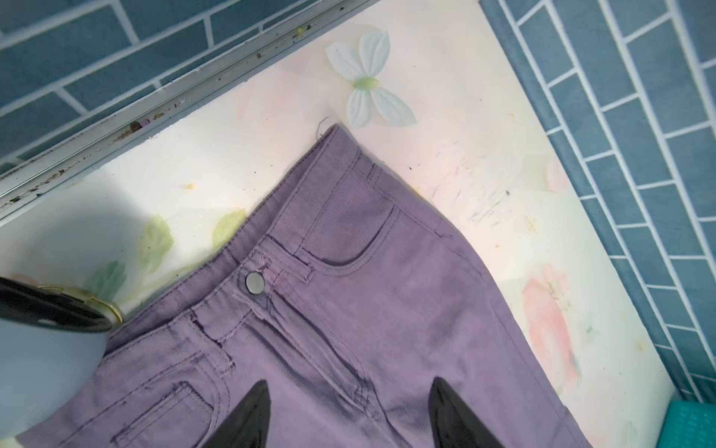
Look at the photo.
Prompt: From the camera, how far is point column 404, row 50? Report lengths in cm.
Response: about 30 centimetres

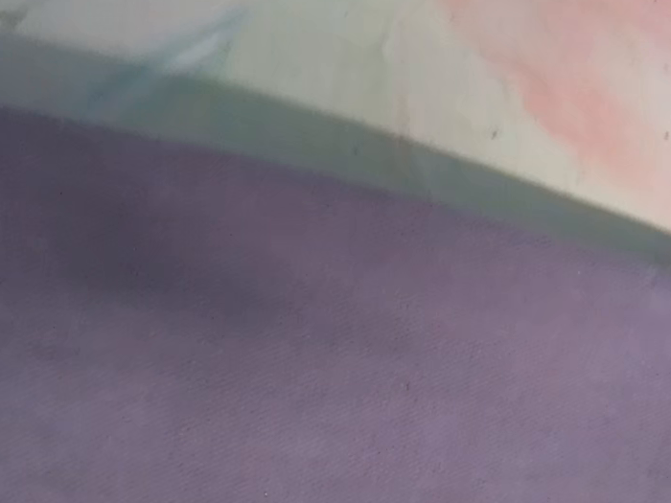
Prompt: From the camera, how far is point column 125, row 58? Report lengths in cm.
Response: about 19 centimetres

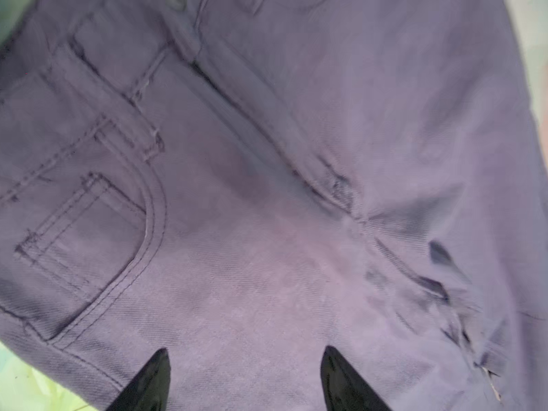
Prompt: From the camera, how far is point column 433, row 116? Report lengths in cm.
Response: about 21 centimetres

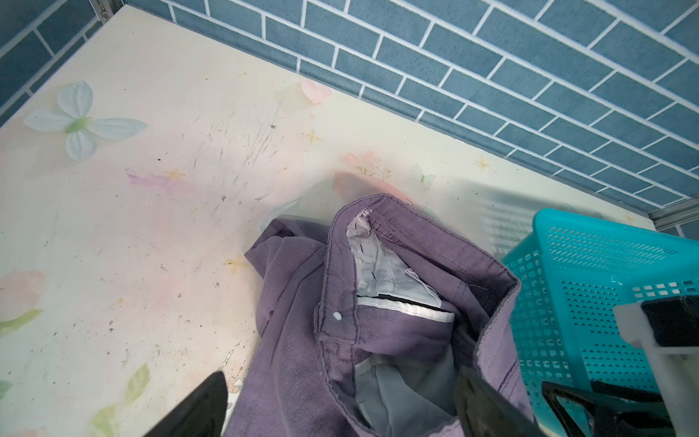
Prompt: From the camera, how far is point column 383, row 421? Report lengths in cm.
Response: about 17 centimetres

